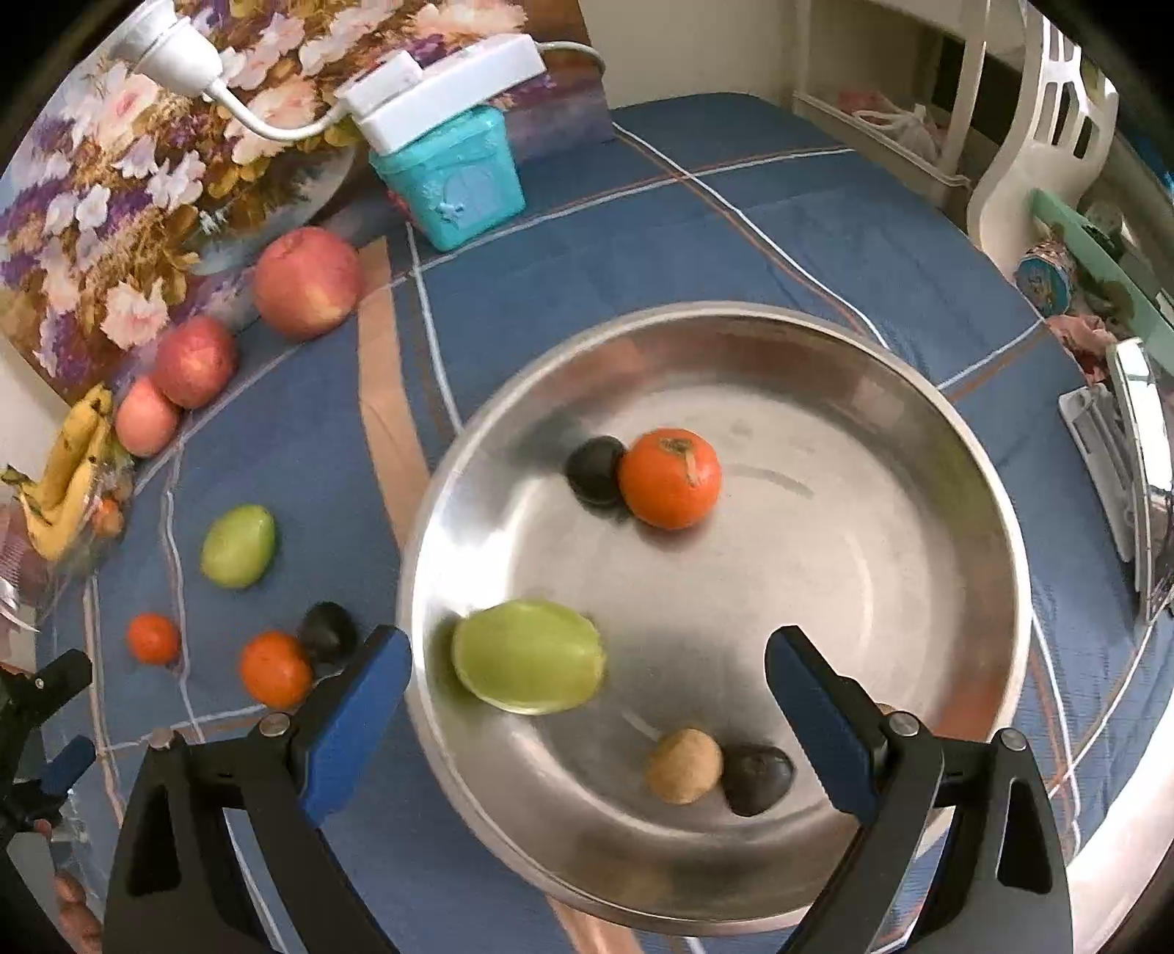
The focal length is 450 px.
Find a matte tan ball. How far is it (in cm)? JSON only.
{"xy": [684, 764], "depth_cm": 12.4}
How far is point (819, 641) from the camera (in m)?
0.147
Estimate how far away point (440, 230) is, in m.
0.241
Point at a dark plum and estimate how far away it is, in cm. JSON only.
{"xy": [596, 470], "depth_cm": 16.6}
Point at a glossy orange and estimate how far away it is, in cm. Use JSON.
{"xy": [670, 478], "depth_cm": 14.7}
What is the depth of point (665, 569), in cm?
16.7
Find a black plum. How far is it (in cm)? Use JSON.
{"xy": [329, 630], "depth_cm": 16.2}
